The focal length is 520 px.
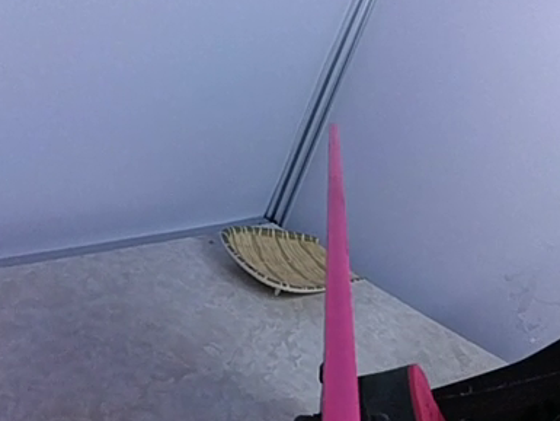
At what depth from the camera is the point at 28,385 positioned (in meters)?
0.380

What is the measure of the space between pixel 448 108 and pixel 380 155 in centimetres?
15.3

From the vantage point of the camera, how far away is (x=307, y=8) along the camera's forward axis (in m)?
0.789

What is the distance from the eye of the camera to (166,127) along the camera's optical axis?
0.680 m

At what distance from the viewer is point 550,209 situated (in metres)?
0.748

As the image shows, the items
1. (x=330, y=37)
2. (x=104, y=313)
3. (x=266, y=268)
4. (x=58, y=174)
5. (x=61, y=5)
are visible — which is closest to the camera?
(x=61, y=5)

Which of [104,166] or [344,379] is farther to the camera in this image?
[104,166]

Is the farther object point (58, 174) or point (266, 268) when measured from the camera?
point (266, 268)

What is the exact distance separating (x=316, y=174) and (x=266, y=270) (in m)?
0.304

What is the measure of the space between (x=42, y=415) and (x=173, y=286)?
27.9cm

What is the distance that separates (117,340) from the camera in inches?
19.12

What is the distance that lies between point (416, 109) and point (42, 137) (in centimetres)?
61.4

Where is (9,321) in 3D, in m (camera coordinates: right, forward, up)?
(-0.260, 0.440, -0.107)

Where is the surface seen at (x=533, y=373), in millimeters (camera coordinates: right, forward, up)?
(69, 126, -46)

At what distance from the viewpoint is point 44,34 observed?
0.467 meters

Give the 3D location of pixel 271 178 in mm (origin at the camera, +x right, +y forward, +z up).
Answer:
(-17, 967, 60)

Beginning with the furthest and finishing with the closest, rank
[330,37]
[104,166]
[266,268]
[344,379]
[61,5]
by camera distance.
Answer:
[330,37] > [266,268] > [104,166] > [61,5] > [344,379]

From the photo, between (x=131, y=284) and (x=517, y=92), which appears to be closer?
(x=131, y=284)

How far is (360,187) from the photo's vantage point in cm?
94.4

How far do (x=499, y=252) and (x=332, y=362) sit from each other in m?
0.795

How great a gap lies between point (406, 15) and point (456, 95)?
0.176 meters

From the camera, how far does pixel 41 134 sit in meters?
0.523

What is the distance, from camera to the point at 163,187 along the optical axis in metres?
0.734
